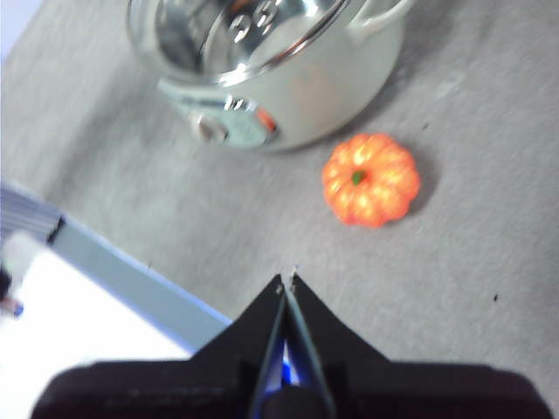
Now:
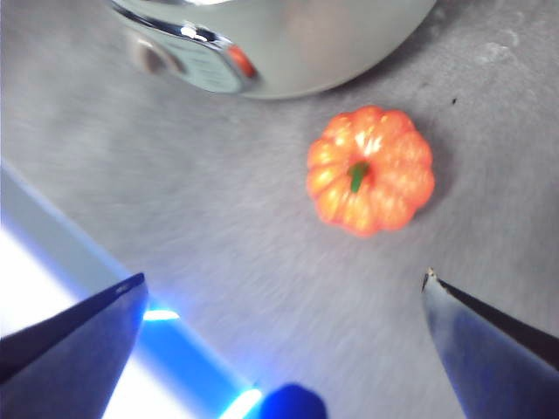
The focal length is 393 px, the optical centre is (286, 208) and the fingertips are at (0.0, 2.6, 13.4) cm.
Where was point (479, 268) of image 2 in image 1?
[472, 240]
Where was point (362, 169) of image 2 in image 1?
[361, 173]
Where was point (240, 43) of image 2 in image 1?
[264, 104]
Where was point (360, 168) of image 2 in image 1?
[358, 172]
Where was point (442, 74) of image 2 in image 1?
[413, 111]
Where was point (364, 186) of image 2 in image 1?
[364, 185]
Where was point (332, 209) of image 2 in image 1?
[345, 208]
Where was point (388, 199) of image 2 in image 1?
[383, 191]
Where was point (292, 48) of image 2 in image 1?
[298, 103]
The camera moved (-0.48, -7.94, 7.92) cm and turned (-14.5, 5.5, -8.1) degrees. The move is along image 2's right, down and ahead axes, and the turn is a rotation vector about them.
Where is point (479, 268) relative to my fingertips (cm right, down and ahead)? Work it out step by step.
Same point in image 1: (472, 240)
Lens distortion: small
With the camera's turn undone = (472, 240) rotated by (14.5, -5.5, 8.1) degrees = (429, 163)
Shift in y = 163 - 268 = -105 px
Pixels from centre = 163 - 208 = -45 px
Depth = (focal length × move down - pixels from centre × move ahead) / shift = (393 × (-7.94) - (-45) × 7.92) / (-105) = (-3120.42 - (-356.4)) / (-105) = -2764.02 / (-105) = 26.3 cm
Right of the camera = (x - centre x) × depth / focal length = (479 - 286) × 26.3 / 393 = 12.9 cm
Down from the camera = (y - centre y) × depth / focal length = (268 - 208) × 26.3 / 393 = 4.0 cm
Offset = (right, down, depth) - fingertips = (12.9, 4.0, 26.3) - (0.0, 2.6, 13.4) = (12.9, 1.4, 12.9) cm
Between the fingers? no
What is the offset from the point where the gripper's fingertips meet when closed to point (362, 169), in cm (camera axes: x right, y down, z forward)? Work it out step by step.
Same point in image 1: (361, 173)
Lens distortion: small
With the camera's turn undone = (361, 173) rotated by (14.5, -5.5, 8.1) degrees = (337, 79)
Shift in y = 79 - 169 = -90 px
Pixels from centre = 79 - 208 = -129 px
Depth = (focal length × move down - pixels from centre × move ahead) / shift = (393 × (-7.94) - (-129) × 7.92) / (-90) = (-3120.42 - (-1021.68)) / (-90) = -2098.74 / (-90) = 23.3 cm
Right of the camera = (x - centre x) × depth / focal length = (362 - 286) × 23.3 / 393 = 4.5 cm
Down from the camera = (y - centre y) × depth / focal length = (169 - 208) × 23.3 / 393 = -2.3 cm
Offset = (right, down, depth) - fingertips = (4.5, -2.3, 23.3) - (0.0, 2.6, 13.4) = (4.5, -4.9, 9.9) cm
Between the fingers? no
